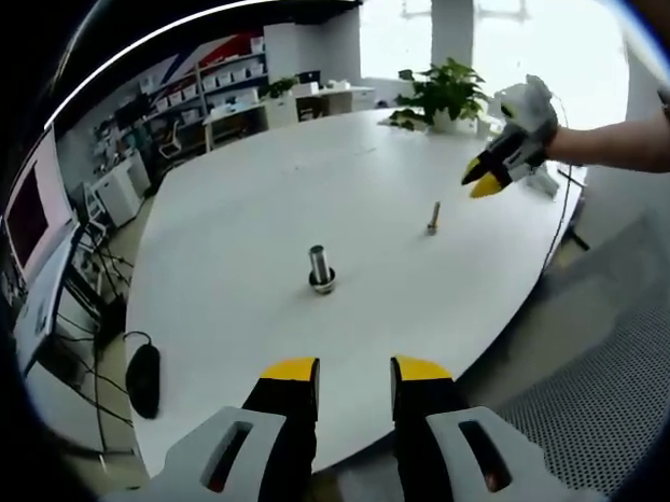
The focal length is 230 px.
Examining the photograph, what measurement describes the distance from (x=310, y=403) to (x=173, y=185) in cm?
90.9

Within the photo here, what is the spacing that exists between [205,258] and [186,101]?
212.97 inches

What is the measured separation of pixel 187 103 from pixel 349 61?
3.520 metres

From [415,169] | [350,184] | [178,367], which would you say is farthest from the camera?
[415,169]

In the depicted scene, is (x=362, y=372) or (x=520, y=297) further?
(x=520, y=297)

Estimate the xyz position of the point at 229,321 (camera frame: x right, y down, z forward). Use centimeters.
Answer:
(-14.5, 9.4, 27.8)

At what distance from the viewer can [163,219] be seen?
20.03 inches

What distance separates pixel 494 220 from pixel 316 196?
377 millimetres

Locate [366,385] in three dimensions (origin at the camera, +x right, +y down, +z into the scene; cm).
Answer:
(3.1, 14.0, 20.8)

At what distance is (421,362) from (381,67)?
13.705 ft

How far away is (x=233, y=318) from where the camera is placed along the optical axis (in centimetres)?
28.1

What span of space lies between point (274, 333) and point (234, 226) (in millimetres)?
259

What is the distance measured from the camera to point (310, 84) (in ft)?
8.016

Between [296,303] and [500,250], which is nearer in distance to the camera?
[296,303]

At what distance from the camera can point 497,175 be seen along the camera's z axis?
9.17 inches

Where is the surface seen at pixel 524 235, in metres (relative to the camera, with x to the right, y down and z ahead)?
(0.374, -0.034, 0.339)

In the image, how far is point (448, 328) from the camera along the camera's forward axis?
0.241 m

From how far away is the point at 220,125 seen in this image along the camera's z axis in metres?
3.675

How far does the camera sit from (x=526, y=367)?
0.177 meters

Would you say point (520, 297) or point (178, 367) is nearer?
point (178, 367)

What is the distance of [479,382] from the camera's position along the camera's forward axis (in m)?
0.185

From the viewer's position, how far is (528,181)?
1.608 ft

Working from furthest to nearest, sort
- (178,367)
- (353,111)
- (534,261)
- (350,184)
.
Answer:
(353,111) → (350,184) → (534,261) → (178,367)
